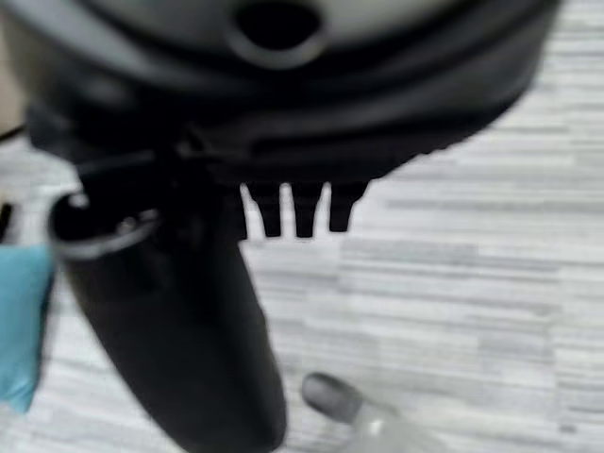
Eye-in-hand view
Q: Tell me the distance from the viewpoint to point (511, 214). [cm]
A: Approx. 59.6 cm
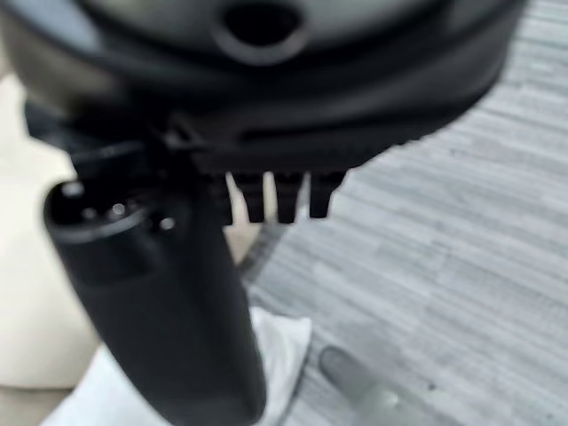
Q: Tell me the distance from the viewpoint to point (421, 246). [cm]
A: Approx. 64.5 cm
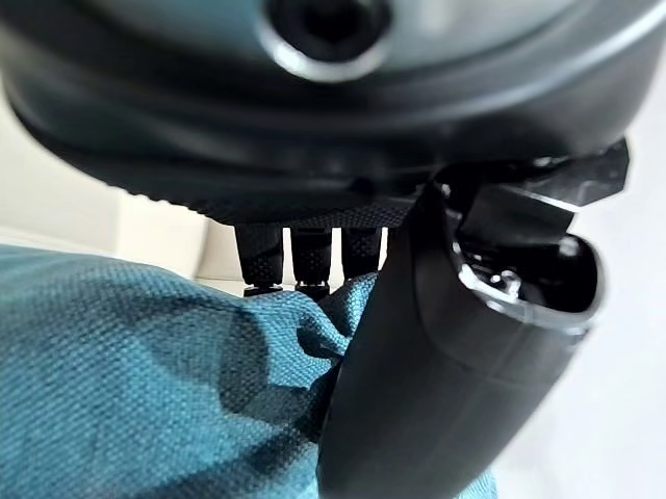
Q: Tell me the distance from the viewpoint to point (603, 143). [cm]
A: Approx. 6.9 cm
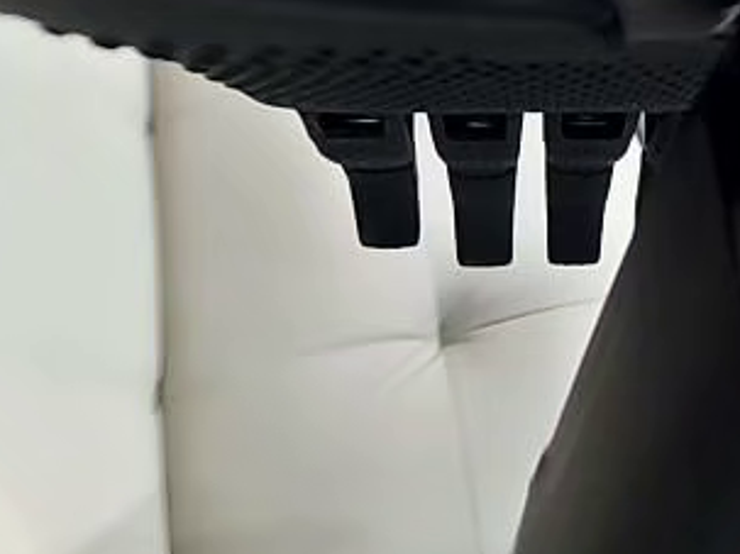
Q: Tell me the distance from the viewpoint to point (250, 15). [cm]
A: Approx. 7.1 cm
